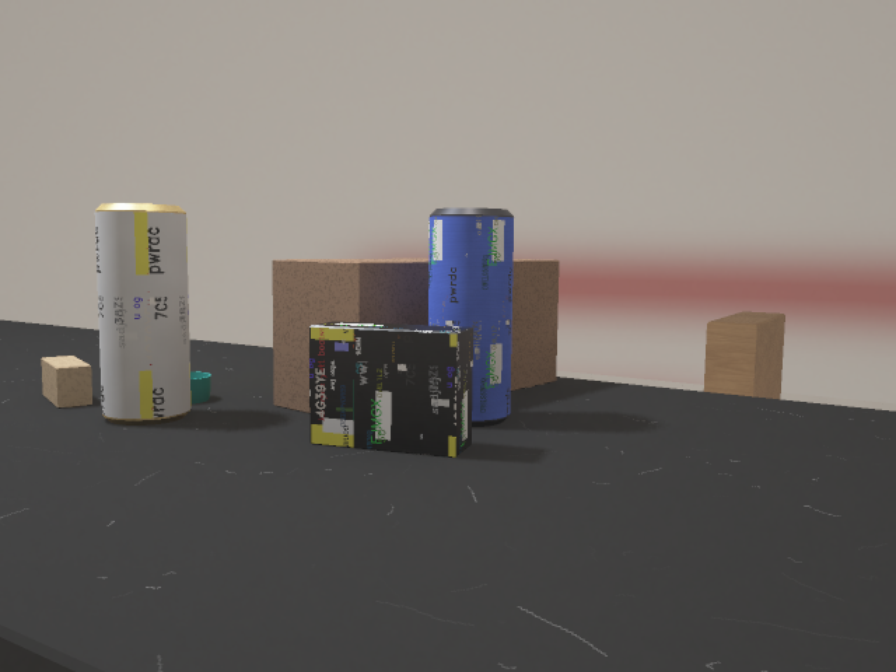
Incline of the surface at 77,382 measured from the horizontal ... 90°
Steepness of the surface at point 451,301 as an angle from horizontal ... 90°
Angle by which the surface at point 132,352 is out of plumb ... 0°
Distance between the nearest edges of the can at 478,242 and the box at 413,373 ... 3.9 cm
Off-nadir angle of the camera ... 84°
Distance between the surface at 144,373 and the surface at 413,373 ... 17.5 cm
